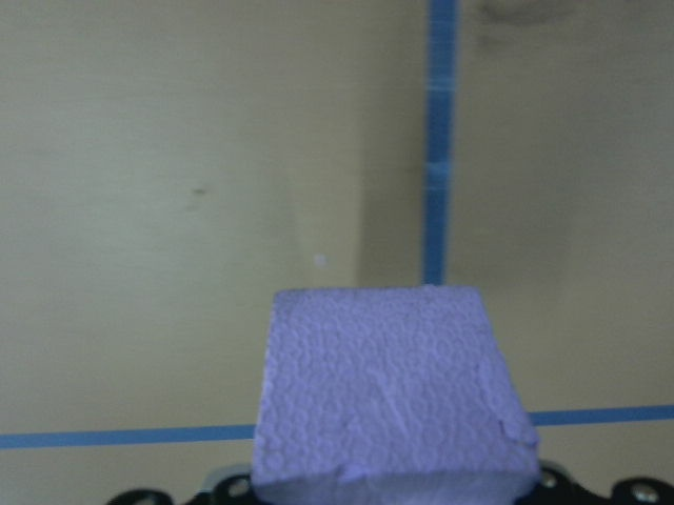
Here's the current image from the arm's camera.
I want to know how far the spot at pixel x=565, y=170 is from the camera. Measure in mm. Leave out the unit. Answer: 191
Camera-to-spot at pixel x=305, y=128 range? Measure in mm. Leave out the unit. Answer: 181
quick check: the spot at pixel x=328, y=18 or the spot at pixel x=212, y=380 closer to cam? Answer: spot at pixel x=328, y=18
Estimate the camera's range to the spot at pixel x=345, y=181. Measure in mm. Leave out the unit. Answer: 191
